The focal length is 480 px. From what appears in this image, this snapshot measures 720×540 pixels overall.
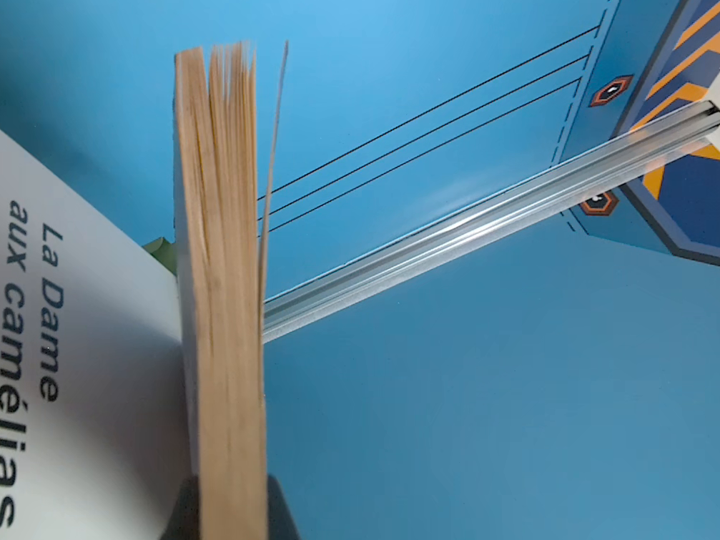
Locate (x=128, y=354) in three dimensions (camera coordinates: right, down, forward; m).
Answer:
(-0.099, 0.035, 0.192)

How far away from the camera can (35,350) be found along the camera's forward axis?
0.433 ft

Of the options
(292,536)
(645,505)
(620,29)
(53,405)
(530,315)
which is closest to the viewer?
(292,536)

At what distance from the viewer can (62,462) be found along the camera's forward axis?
0.429 ft

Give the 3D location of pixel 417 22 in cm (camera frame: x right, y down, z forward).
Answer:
(4.2, -18.1, 38.7)

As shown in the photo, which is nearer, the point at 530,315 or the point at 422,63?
the point at 422,63

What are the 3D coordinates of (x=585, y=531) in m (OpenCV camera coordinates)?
(0.234, 0.267, 0.643)

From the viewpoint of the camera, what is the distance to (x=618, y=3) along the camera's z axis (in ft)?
1.582

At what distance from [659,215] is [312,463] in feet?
1.783

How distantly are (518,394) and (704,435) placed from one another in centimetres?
17.6

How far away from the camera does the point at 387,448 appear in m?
0.690

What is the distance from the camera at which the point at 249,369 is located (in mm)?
75

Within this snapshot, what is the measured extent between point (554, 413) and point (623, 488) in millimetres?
89

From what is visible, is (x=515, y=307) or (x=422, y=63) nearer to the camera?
(x=422, y=63)

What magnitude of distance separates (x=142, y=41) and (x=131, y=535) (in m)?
0.264

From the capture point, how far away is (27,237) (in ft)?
0.483

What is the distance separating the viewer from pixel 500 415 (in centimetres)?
68.7

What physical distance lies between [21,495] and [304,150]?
1.268 ft

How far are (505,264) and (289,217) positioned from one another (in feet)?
1.094

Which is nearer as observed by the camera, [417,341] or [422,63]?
[422,63]

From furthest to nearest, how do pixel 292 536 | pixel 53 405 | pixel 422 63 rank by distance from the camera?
1. pixel 422 63
2. pixel 53 405
3. pixel 292 536

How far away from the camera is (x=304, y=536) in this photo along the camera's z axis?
0.669 m

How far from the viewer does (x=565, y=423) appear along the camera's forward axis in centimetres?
67.7
